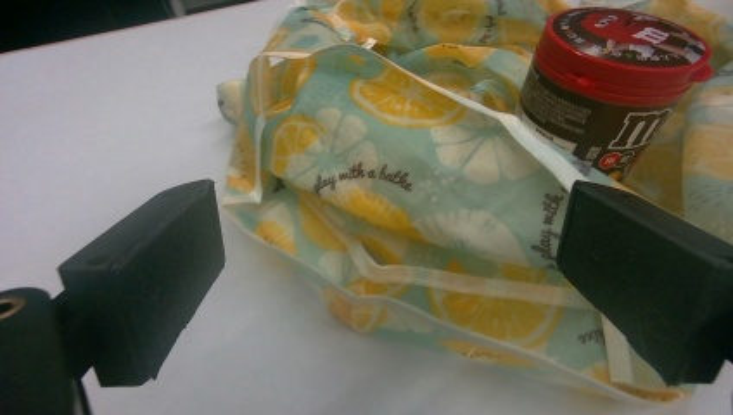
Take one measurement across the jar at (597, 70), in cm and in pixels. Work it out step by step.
True size ≈ 6.4 cm
Edge pixels: (541, 35), (668, 115)
Size in the image = √((668 - 541)² + (115 - 35)²) = 150 px
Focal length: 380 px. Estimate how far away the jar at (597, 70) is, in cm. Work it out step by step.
Distance from the camera = focal length · true size / size in the image = 380 · 6.4 / 150 = 16.2 cm
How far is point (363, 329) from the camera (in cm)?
14.2
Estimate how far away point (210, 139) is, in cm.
22.8
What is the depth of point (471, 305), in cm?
14.3
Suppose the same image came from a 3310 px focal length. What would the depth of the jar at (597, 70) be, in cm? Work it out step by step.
Distance from the camera = focal length · true size / size in the image = 3310 · 6.4 / 150 = 141.2 cm
